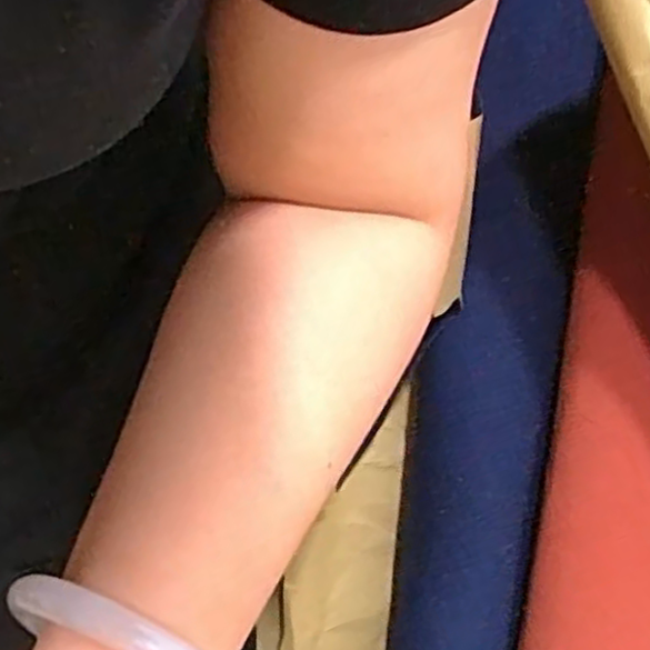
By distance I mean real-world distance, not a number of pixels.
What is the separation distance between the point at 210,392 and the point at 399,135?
114 mm

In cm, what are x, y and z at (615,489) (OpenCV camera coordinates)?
(22.8, 13.0, 59.0)

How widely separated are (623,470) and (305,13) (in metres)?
0.454

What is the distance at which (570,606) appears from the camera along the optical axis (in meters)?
0.630

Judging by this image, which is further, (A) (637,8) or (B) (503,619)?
(B) (503,619)

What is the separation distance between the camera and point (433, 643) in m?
0.766

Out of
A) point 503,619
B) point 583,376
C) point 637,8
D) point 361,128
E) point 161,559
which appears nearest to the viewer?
point 161,559

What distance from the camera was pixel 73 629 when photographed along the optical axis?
23.6 cm

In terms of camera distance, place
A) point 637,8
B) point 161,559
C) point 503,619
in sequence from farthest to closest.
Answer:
point 503,619, point 637,8, point 161,559

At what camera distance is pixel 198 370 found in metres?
0.280

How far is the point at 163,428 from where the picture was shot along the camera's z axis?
0.272 meters

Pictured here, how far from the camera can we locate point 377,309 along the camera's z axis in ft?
0.977

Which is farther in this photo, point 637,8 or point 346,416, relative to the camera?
point 637,8

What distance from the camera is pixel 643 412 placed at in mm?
561

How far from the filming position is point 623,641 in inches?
23.60

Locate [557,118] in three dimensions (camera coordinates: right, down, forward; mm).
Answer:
(184, -160, 627)

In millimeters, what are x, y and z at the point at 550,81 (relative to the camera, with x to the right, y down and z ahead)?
(174, -183, 613)

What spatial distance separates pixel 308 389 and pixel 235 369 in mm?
27

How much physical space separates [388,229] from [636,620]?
0.454 metres

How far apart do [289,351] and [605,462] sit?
40.2cm

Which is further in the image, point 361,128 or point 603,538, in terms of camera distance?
point 603,538

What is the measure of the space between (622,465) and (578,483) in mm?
46

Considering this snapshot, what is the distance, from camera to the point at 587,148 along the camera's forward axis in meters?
0.608
